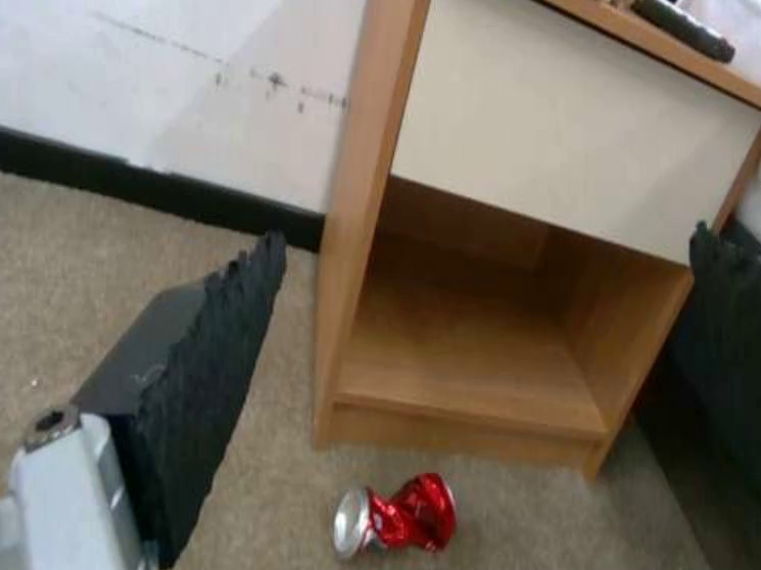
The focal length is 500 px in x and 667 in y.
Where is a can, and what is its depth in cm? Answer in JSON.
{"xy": [399, 516], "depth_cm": 52.1}
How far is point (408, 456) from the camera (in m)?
0.629
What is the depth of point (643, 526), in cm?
69.0
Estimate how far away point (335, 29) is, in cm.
70.8
